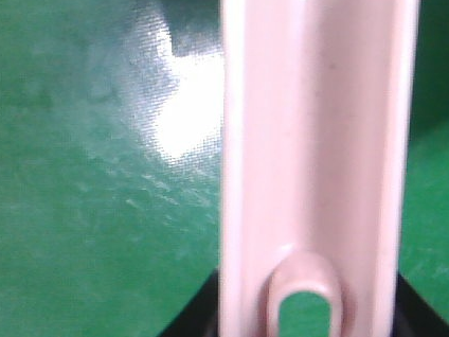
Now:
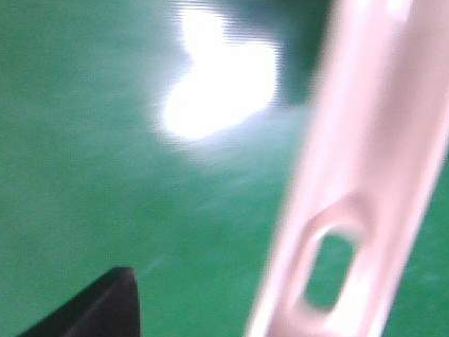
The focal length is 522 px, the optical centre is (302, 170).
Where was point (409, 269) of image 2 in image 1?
[418, 267]
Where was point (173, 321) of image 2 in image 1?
out of view
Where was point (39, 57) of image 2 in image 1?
out of view
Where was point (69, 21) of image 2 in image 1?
out of view
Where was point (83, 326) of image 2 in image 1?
on the gripper
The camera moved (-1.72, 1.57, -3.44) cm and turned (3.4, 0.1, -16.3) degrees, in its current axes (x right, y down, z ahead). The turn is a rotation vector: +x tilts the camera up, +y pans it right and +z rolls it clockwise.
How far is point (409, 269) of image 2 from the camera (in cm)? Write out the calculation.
Match in image 1: (418, 267)
Lens distortion: small
Without the rotation = (418, 267) rotated by (-3.4, -0.1, 16.3) degrees = (382, 328)
Shift in y = 328 − 269 = 59 px
Pixels from centre = 328 − 170 = 158 px
Depth = (focal length × move down − pixels from centre × move ahead) / shift = (522 × 1.57 − 158 × (-3.44)) / 59 = (819.54 − (-543.52)) / 59 = 1363.06 / 59 = 23.1 cm
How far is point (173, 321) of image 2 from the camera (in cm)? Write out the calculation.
Match in image 1: out of view, so can't triangulate
Depth by eye ≈ 27.2 cm
